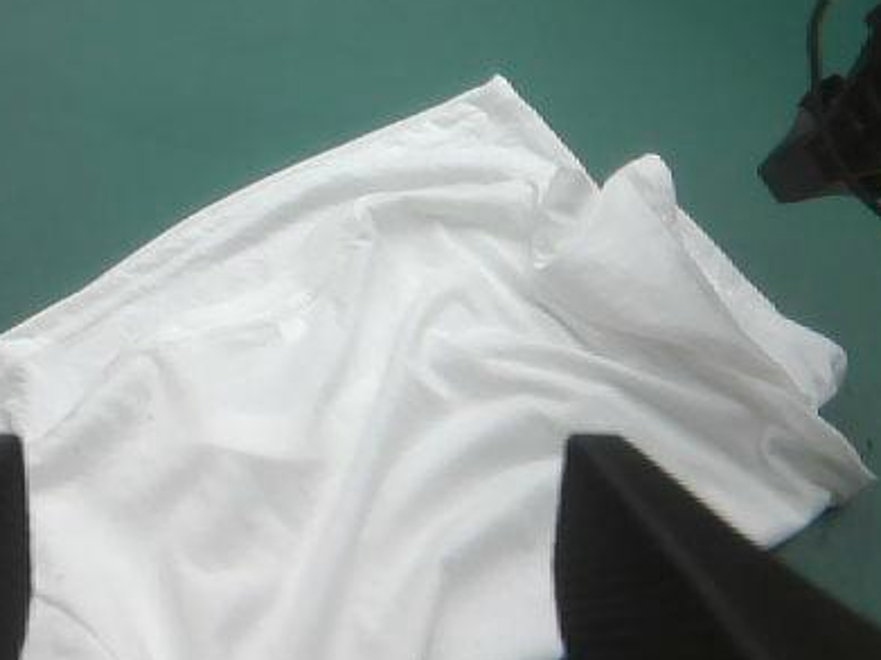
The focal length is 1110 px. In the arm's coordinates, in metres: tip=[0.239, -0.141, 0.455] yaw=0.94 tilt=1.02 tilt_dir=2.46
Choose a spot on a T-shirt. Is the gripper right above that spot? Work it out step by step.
T-shirt: at (345, 456)
Spot straight below the gripper: below the image
Offset right in the image ≈ 0.051 m
Offset up in the image ≈ 0.193 m
Image right, in the arm's axes = (cos(yaw), sin(yaw)) = (cos(0.94), sin(0.94)) = (0.590, 0.808)
Image up, in the arm's axes = (-sin(yaw), cos(yaw)) = (-0.808, 0.590)
Move = offset right · image right + offset up · image up = 0.051 · (0.590, 0.808) + 0.193 · (-0.808, 0.590) = (-0.126, 0.155) m
Goal = tip + move = (0.239, -0.141) + (-0.126, 0.155) = (0.113, 0.014) m
Length of the move = √((-0.126)² + 0.155²) = 0.200 m
Lined up (within 0.02 m)? 0.200 ≥ 0.02, so no
